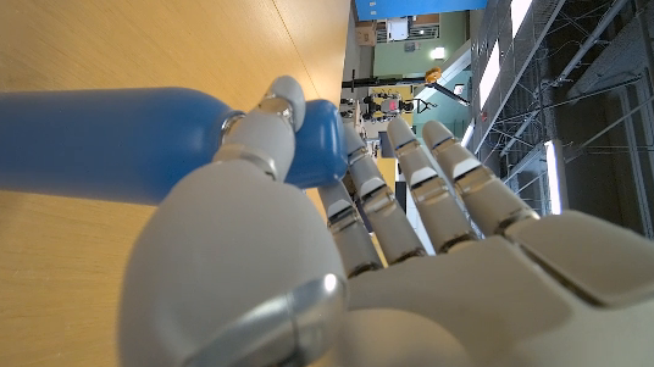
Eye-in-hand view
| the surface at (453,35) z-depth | 17 ft |
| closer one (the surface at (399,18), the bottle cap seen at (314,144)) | the bottle cap seen at (314,144) |
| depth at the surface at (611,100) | 11 ft |
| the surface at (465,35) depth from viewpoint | 17 ft |
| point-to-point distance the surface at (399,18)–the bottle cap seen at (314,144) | 20 ft |
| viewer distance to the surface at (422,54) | 18 ft |
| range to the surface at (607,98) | 11 ft |
